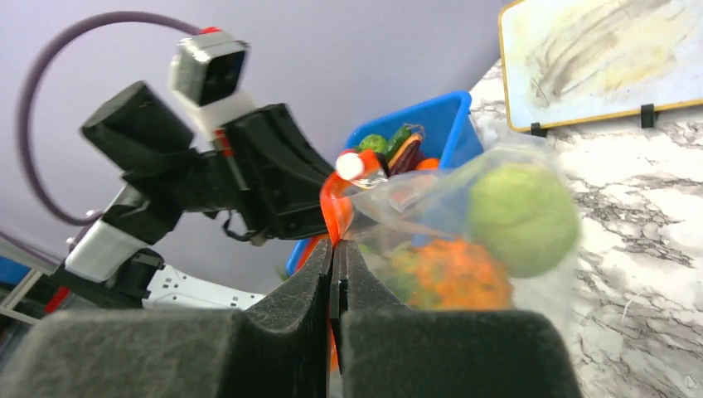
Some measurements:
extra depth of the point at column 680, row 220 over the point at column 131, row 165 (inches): 4.3
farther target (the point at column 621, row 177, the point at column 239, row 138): point at column 621, row 177
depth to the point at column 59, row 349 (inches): 1.2
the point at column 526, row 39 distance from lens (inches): 22.9
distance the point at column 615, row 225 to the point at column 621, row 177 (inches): 2.9
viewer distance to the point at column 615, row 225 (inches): 17.5
